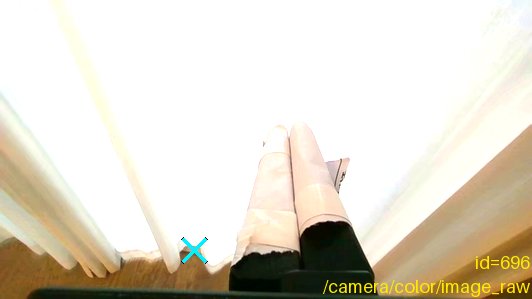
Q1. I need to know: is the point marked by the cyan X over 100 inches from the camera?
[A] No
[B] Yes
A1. [A] No

